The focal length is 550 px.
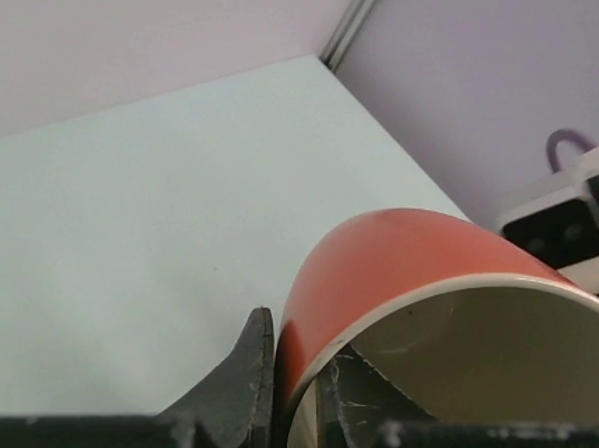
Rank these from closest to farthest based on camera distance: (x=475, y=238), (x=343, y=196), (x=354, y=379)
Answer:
(x=354, y=379)
(x=475, y=238)
(x=343, y=196)

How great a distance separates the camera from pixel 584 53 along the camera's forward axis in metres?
0.721

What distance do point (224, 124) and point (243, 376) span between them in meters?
0.662

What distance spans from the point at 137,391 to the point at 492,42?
0.667 metres

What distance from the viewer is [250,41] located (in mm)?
766

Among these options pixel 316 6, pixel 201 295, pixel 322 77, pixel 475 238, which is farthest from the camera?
pixel 322 77

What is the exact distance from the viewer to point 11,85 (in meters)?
0.537

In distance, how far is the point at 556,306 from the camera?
13.3 cm

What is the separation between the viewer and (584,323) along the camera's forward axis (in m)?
0.122

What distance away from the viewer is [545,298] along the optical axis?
0.137 metres

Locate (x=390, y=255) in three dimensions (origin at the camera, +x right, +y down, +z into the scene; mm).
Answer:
(20, 7, 118)

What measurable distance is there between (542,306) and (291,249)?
1.713ft

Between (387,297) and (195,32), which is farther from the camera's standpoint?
(195,32)

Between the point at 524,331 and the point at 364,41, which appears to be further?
the point at 364,41

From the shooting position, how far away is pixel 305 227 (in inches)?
27.07

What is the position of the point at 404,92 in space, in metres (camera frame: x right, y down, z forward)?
(0.173, -0.215, 0.909)

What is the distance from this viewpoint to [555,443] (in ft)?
0.105

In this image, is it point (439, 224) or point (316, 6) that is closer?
point (439, 224)

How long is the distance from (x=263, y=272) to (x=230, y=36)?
0.320 meters

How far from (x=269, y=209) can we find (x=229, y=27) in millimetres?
240

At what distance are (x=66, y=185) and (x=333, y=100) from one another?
449 millimetres

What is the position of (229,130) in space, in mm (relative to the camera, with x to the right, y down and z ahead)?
(-93, -123, 727)

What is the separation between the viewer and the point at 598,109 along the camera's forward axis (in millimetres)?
732
